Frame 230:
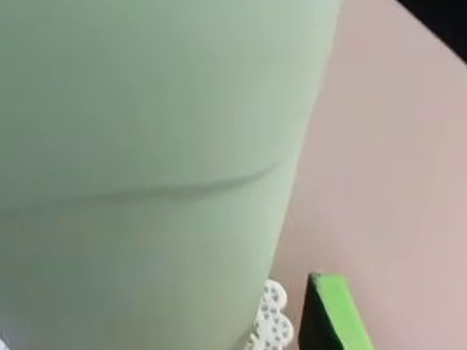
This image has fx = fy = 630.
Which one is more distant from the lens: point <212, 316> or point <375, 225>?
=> point <375, 225>
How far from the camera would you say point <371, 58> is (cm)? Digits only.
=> 26.1
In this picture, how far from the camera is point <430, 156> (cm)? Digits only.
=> 22.7
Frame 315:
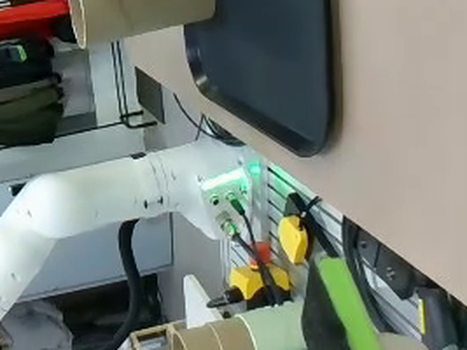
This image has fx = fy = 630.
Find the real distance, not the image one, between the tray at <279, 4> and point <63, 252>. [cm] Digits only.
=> 398.1
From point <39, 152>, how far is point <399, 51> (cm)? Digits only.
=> 408.0
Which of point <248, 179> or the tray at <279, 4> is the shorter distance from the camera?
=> tray at <279, 4>
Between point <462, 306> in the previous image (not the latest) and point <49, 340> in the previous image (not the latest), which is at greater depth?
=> point <462, 306> in the previous image (not the latest)
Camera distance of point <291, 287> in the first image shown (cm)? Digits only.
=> 19.2
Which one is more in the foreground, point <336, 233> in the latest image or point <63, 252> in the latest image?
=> point <336, 233> in the latest image
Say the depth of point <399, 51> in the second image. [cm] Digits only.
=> 42.3
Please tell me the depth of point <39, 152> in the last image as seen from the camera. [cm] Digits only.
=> 423.5
